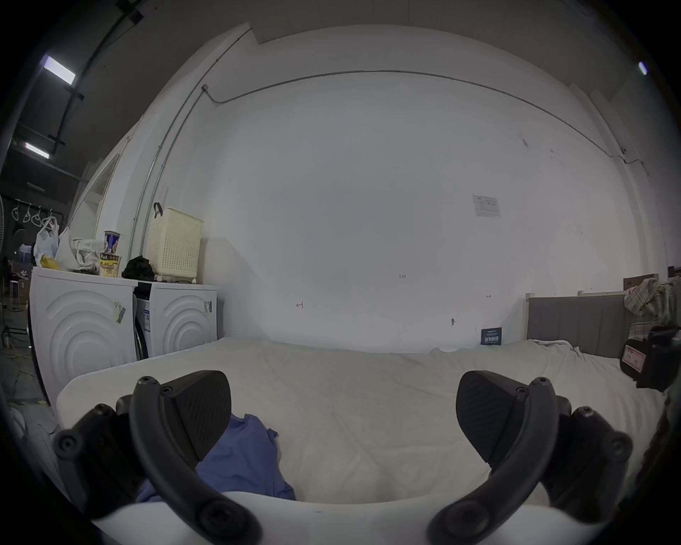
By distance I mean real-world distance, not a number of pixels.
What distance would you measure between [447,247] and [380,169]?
719 millimetres

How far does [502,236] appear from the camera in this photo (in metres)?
1.131

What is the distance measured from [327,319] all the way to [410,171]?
116.8 cm

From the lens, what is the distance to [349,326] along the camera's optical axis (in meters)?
1.223

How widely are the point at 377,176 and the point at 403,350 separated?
117.5cm

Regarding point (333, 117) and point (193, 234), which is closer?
point (193, 234)

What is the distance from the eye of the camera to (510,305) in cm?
107.1

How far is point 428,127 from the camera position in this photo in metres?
1.290

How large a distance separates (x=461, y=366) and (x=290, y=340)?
1027 mm

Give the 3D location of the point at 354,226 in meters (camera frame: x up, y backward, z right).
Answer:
(0.301, -1.290, 0.088)

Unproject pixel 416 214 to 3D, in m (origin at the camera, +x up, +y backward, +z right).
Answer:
(0.390, -1.240, 0.496)

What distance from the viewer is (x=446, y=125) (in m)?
1.270

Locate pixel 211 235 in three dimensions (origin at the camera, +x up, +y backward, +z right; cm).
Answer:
(32.2, -146.4, -109.5)

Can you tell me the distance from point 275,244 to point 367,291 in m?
0.714

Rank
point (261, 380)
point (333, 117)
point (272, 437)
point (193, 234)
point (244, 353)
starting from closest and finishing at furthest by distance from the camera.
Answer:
point (272, 437) < point (261, 380) < point (244, 353) < point (193, 234) < point (333, 117)

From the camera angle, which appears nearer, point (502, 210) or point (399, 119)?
point (502, 210)

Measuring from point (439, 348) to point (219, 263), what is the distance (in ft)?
5.572

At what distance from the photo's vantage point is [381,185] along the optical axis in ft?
4.243

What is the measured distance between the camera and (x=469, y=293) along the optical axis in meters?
1.135

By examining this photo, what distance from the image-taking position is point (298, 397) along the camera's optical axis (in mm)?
539

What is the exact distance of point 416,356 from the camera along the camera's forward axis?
966mm

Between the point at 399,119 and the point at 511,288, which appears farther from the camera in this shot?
the point at 399,119

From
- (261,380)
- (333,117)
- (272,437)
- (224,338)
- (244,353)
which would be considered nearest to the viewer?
(272,437)
